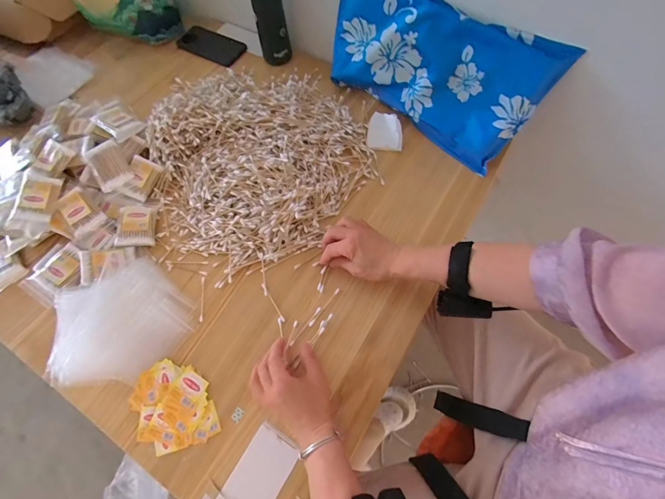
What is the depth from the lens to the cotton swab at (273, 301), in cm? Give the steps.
Edge pixels: (261, 283), (284, 323)
Physical span parallel to the image plane ≈ 7.1 cm
Span in pixels = √((284 − 261)² + (323 − 283)²) = 46 px
Focal length ≈ 320 px
Distance from the camera = focal length × physical span / span in pixels = 320 × 7.1 / 46 = 49.4 cm
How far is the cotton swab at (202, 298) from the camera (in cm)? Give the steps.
Edge pixels: (203, 274), (201, 322)
Physical span parallel to the image plane ≈ 7.7 cm
Span in pixels = √((203 − 201)² + (322 − 274)²) = 48 px
Distance from the camera = focal length × physical span / span in pixels = 320 × 7.7 / 48 = 51.3 cm
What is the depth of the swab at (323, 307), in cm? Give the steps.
Edge pixels: (338, 288), (309, 324)
Physical span parallel to the image plane ≈ 7.3 cm
Span in pixels = √((338 − 309)² + (324 − 288)²) = 46 px
Distance from the camera = focal length × physical span / span in pixels = 320 × 7.3 / 46 = 50.8 cm
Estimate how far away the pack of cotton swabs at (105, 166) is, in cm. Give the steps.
Edge pixels: (97, 145), (120, 186)
Physical span parallel to the image plane ≈ 8.2 cm
Span in pixels = √((120 − 97)² + (186 − 145)²) = 47 px
Distance from the camera = focal length × physical span / span in pixels = 320 × 8.2 / 47 = 55.8 cm
